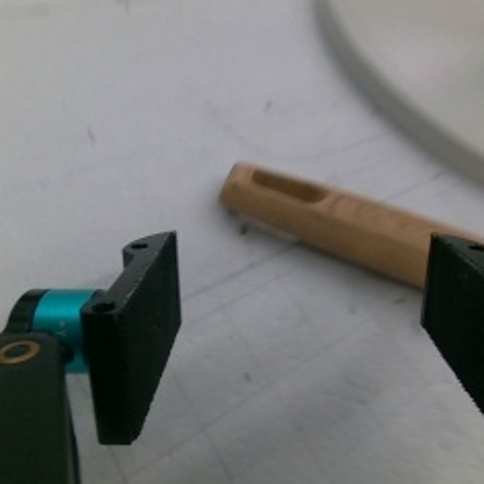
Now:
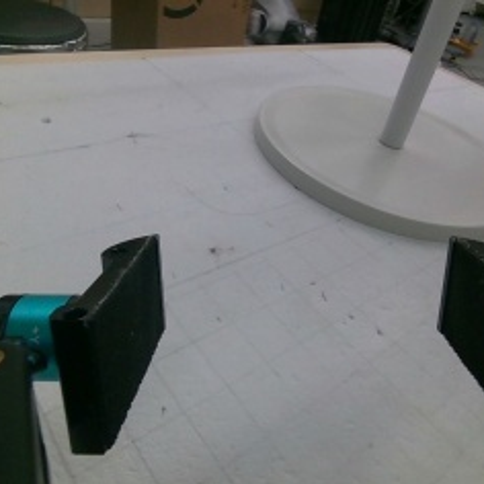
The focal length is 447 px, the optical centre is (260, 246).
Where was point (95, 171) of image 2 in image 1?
[57, 60]
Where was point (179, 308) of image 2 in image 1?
[182, 351]
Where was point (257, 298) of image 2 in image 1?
[312, 329]
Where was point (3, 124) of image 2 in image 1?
out of view
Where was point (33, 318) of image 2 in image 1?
on the gripper
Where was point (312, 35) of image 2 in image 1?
out of view
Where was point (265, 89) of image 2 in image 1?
out of view
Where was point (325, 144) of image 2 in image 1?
[424, 36]
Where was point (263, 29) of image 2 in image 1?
out of view
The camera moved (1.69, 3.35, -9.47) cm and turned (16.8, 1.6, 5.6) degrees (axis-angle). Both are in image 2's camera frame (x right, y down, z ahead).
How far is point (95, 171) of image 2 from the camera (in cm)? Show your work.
Match in image 1: (57, 60)
Lens distortion: small
Without the rotation = (57, 60) rotated by (-16.8, -1.6, -5.6) degrees = (46, 219)
Shift in x = 46 - 95 = -49 px
Pixels from centre = 46 - 260 = -214 px
Depth = (focal length * move right - pixels from centre * move ahead) / shift = (447 * 1.69 - (-214) * (-9.47)) / (-49) = (755.43 - 2026.58) / (-49) = -1271.15 / (-49) = 25.9 cm
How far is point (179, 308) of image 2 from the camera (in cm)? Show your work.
Match in image 1: (182, 351)
Lens distortion: small
Without the rotation = (182, 351) rotated by (-16.8, -1.6, -5.6) degrees = (177, 514)
Shift in y = 514 - 308 = 206 px
Pixels from centre = 514 - 246 = 268 px
Depth = (focal length * move down - pixels from centre * move ahead) / shift = (447 * 3.35 - 268 * (-9.47)) / 206 = (1497.45 - (-2537.96)) / 206 = 4035.41 / 206 = 19.6 cm
